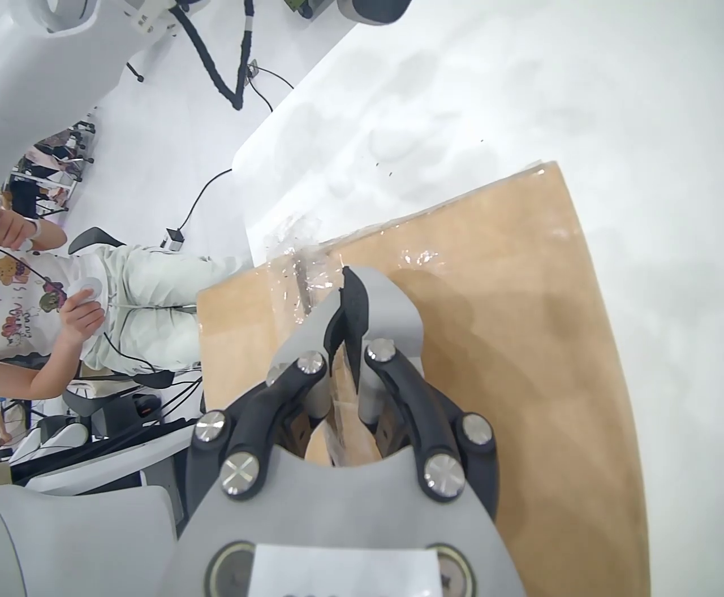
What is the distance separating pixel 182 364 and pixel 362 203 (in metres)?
0.704

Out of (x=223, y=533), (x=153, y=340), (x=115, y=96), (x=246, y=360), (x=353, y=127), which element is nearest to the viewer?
(x=223, y=533)

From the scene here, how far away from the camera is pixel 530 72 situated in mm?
232

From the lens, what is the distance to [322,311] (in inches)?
4.44

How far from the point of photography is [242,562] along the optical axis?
0.045 m

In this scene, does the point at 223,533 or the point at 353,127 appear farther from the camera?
the point at 353,127

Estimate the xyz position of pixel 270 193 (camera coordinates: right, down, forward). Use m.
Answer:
(-0.124, -0.146, 0.416)

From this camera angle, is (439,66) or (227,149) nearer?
(439,66)

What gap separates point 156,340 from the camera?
723 millimetres

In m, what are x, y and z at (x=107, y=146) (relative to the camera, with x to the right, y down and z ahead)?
(-2.345, -1.372, 2.460)

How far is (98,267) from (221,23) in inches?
74.18

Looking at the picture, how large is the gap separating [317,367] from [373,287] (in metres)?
0.038

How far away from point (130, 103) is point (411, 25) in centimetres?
309.6

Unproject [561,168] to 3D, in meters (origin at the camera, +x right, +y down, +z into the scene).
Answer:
(0.184, -0.103, 0.219)

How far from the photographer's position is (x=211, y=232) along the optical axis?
4.746ft

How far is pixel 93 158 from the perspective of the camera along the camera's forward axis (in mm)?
2690

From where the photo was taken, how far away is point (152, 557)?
1.058 feet

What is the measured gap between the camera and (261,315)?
0.579ft

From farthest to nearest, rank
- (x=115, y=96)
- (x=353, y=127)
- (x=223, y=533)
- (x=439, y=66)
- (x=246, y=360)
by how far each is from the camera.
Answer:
(x=115, y=96)
(x=353, y=127)
(x=439, y=66)
(x=246, y=360)
(x=223, y=533)

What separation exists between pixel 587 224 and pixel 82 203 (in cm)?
402.4

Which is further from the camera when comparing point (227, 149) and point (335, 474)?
point (227, 149)

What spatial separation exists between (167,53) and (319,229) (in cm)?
274.1

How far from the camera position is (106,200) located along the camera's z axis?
233.5 centimetres
